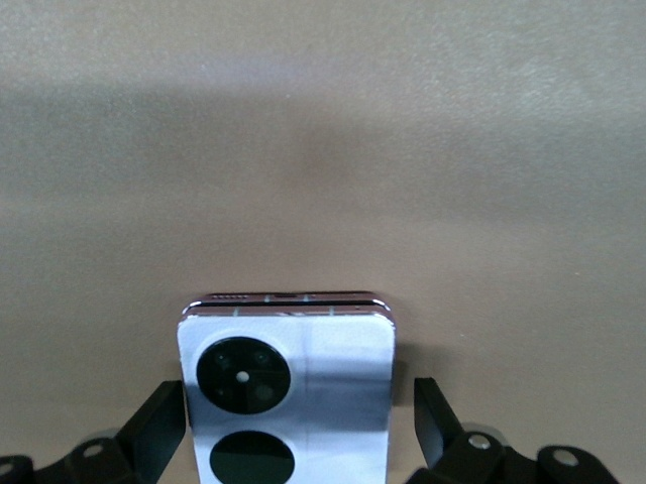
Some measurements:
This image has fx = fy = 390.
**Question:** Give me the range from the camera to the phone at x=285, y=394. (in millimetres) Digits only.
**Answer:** 130

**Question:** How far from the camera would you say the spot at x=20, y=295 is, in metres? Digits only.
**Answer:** 0.138

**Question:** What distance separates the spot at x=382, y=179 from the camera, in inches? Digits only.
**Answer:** 4.9

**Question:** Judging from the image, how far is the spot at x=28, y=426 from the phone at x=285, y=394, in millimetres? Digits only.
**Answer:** 113

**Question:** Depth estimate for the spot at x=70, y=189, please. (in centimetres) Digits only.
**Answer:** 12.6

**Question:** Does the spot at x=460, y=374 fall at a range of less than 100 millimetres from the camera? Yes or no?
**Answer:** No.

